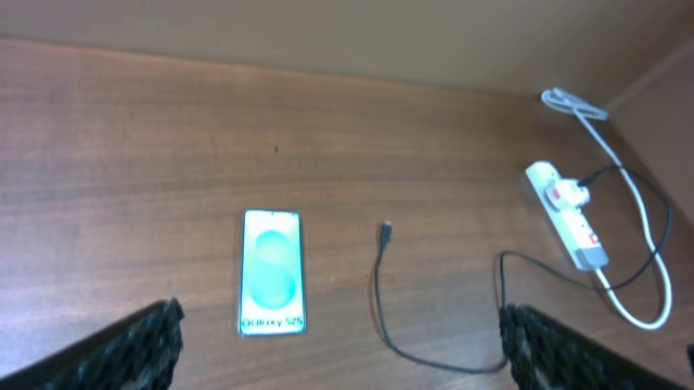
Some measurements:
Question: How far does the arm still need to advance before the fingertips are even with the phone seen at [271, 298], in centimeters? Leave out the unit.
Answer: 22.4

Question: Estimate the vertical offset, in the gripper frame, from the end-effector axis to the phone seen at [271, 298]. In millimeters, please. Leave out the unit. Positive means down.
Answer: 197

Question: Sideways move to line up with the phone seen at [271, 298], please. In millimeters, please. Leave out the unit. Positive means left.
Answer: 83

